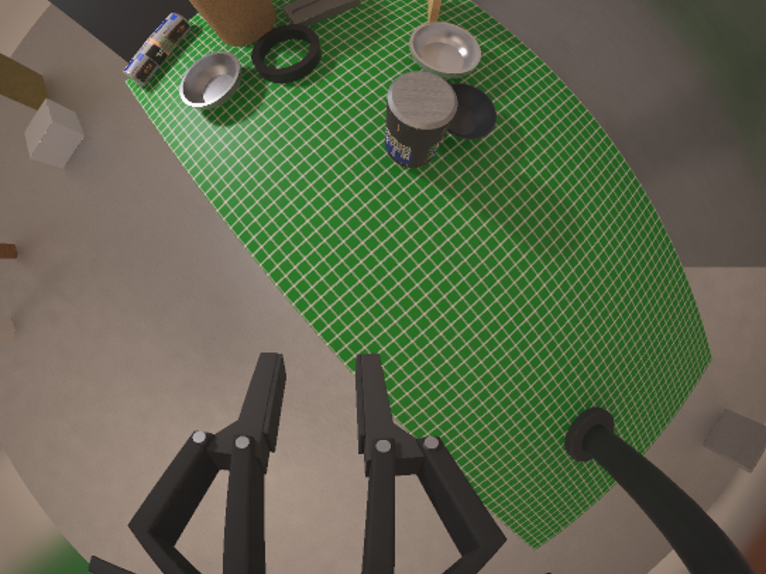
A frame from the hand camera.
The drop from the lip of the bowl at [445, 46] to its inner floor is 1.1 in.
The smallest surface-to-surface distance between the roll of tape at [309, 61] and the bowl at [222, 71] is 0.7 in.
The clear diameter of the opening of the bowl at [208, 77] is 3.4 in.
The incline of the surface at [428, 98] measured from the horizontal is 0 degrees.
